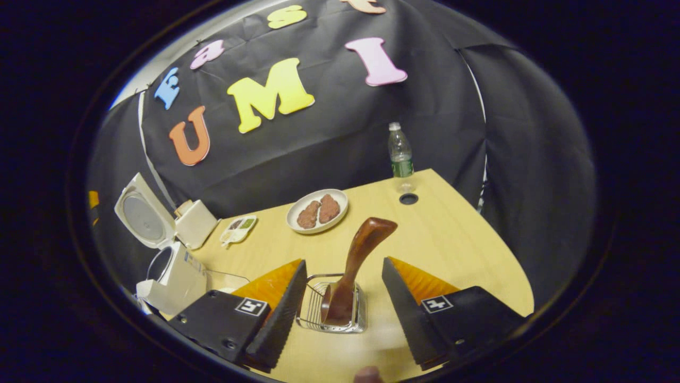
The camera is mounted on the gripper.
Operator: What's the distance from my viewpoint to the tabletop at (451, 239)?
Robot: 10.9 inches
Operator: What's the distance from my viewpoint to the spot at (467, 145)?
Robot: 23.7 inches
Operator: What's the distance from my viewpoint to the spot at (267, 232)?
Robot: 20.0 inches
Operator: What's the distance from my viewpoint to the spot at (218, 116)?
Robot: 21.8 inches
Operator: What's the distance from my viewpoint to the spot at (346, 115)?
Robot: 22.7 inches
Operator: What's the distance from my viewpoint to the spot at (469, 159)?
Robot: 24.9 inches
